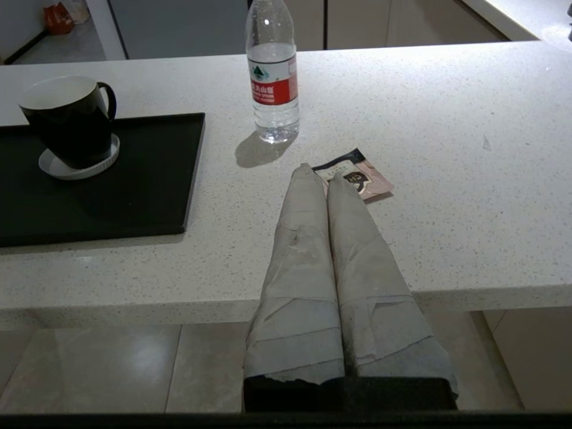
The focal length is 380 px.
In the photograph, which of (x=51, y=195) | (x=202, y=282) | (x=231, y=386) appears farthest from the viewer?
(x=231, y=386)

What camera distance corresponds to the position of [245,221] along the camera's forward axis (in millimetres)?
430

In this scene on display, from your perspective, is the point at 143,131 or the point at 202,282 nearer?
the point at 202,282

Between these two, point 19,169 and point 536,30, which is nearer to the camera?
point 19,169

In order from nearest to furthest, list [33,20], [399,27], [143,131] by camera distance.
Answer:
[143,131], [399,27], [33,20]

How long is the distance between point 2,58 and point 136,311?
3294 millimetres

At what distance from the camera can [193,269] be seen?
38.6cm

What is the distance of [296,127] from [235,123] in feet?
0.329

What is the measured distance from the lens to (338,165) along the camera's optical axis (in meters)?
0.491

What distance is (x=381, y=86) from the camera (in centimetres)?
64.9

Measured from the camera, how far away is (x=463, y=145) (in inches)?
20.23

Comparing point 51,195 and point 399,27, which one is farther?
point 399,27

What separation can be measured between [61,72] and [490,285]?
0.826 metres

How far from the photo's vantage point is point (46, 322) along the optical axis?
1.231 ft

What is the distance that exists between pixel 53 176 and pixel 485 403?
3.768 feet

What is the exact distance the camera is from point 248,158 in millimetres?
518

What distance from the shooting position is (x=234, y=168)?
0.502 meters

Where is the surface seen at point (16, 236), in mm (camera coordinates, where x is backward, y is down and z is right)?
(-413, 23, -288)

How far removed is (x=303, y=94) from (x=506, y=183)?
13.46 inches

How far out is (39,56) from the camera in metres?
2.984

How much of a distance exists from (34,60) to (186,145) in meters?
3.165

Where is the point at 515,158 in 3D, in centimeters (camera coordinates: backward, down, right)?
(-48.6, -7.2, 29.5)

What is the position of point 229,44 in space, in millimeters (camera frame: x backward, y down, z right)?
(-1811, -801, -267)
